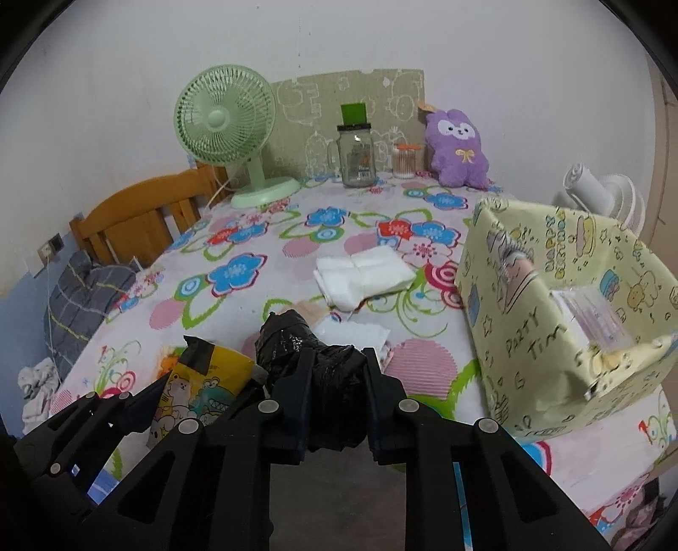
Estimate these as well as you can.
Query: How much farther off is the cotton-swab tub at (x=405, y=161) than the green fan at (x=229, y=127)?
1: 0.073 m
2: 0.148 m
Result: 2
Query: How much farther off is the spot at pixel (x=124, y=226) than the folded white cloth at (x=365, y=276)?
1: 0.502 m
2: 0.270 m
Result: 1
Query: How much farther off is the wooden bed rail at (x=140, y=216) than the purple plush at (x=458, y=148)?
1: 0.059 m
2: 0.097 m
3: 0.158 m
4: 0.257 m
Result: 4
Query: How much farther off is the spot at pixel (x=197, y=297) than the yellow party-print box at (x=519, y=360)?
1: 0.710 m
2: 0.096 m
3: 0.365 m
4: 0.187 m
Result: 4
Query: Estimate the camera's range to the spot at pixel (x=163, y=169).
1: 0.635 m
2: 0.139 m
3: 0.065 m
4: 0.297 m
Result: 1
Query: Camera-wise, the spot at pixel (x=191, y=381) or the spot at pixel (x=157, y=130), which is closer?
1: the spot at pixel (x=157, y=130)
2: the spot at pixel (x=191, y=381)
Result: 2
